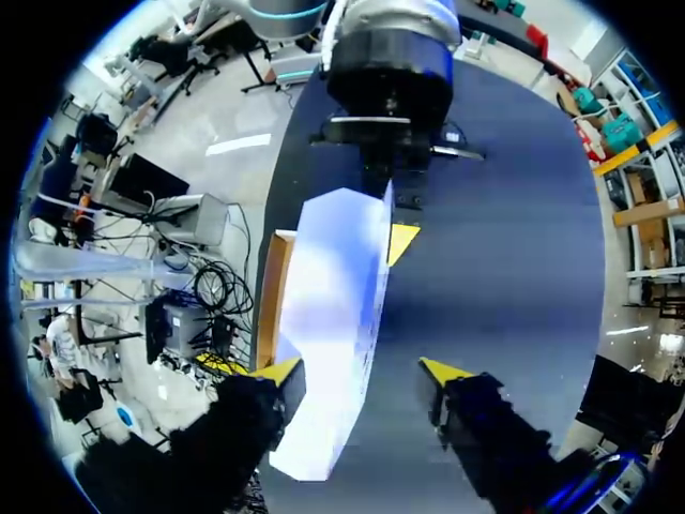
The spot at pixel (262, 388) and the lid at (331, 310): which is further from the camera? Of the two, the spot at pixel (262, 388) and the lid at (331, 310), the farther is the lid at (331, 310).
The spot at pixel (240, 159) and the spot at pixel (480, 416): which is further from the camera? Of the two, the spot at pixel (240, 159) and the spot at pixel (480, 416), the farther is the spot at pixel (240, 159).
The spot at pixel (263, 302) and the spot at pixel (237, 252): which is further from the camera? Of the two, the spot at pixel (263, 302) and the spot at pixel (237, 252), the farther is the spot at pixel (237, 252).
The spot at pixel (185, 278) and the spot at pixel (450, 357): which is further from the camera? Of the two, the spot at pixel (185, 278) and the spot at pixel (450, 357), the farther is the spot at pixel (185, 278).
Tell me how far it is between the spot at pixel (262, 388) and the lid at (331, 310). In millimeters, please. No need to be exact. The vector from the spot at pixel (262, 388) to the lid at (331, 310) has a length of 64 mm.
